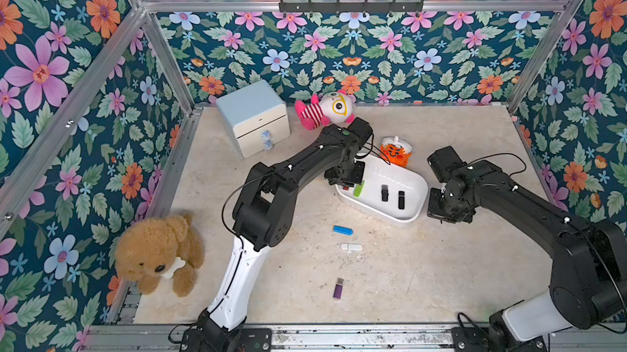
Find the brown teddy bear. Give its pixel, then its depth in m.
(148, 251), 0.699 m
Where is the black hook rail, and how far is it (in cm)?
(338, 7), 94.1 cm
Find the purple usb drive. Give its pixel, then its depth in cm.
(337, 292), 82.8 cm
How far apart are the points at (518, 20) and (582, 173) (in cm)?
47.6
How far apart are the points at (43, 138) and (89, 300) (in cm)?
40.7
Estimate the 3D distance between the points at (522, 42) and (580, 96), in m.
0.247
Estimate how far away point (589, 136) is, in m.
0.908
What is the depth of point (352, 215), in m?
0.963
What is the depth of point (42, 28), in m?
0.662
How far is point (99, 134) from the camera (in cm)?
81.5
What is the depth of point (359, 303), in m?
0.819
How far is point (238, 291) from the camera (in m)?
0.621
